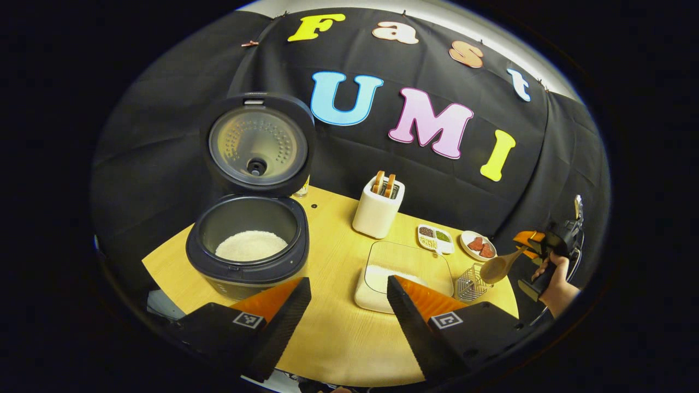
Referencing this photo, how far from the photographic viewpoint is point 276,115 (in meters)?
0.242

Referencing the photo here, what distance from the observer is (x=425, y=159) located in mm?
728

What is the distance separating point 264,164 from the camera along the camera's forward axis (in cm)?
32.7

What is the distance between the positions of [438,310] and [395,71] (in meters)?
0.920

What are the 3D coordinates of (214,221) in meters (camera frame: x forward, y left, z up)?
(0.284, 0.283, -0.052)

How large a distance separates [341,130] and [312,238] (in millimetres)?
546

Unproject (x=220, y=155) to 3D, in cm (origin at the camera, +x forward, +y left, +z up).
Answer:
(28.2, 26.8, 10.6)

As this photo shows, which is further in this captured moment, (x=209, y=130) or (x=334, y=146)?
(x=334, y=146)

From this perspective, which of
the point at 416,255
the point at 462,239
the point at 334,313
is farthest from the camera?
the point at 462,239

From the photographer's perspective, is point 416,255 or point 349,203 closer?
point 416,255

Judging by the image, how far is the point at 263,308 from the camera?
0.081 m

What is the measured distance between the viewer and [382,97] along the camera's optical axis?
64.6 cm

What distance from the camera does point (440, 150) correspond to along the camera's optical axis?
0.699 metres

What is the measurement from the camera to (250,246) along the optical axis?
0.331 metres

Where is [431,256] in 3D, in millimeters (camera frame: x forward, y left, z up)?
(511, -276, -215)

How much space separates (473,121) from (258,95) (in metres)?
0.890

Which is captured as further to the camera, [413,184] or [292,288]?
[413,184]

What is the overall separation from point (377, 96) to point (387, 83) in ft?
0.323

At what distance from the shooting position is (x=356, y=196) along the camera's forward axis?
33.50 inches

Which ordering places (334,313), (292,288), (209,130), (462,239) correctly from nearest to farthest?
(292,288), (209,130), (334,313), (462,239)

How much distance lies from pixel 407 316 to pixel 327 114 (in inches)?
32.85

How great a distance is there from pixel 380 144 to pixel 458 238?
595 mm

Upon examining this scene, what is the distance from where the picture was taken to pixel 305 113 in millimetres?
242
